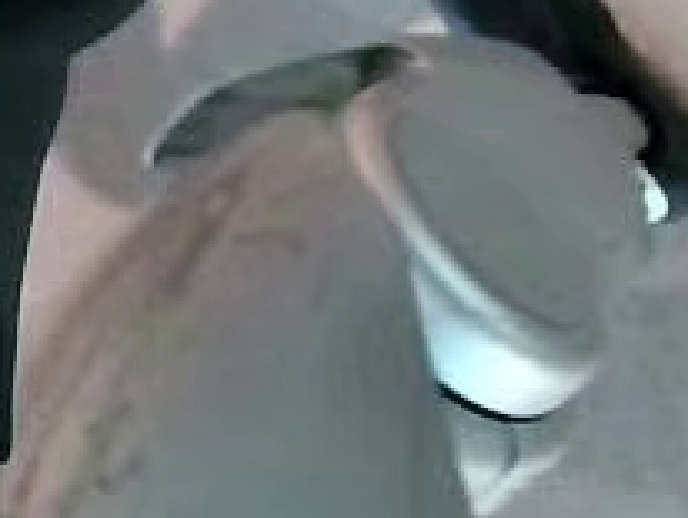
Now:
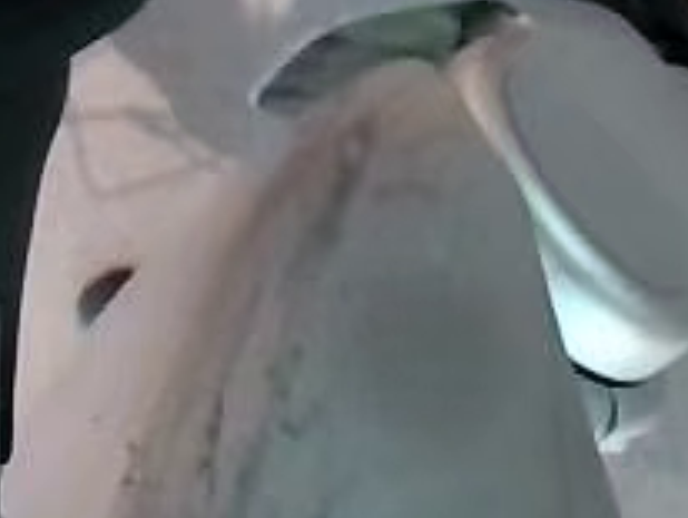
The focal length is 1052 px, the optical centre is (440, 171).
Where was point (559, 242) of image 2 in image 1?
[445, 282]
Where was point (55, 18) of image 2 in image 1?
on the gripper
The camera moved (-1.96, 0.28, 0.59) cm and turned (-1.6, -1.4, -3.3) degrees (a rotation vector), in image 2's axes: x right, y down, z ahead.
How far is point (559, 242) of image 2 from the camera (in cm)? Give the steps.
In image 1: (445, 282)
Lens distortion: small
Corrected for the turn = (445, 282) rotated by (1.6, 1.4, 3.3) degrees = (465, 253)
Shift in x = 465 - 559 = -94 px
Pixels from centre = 465 - 440 = 25 px
Depth = (focal length * move right - pixels from centre * move ahead) / shift = (1052 * (-1.96) - 25 * 0.59) / (-94) = (-2061.92 - 14.75) / (-94) = -2076.67 / (-94) = 22.1 cm
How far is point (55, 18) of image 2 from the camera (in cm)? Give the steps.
In image 1: it moves with the camera, so can't triangulate
Depth: about 6.4 cm
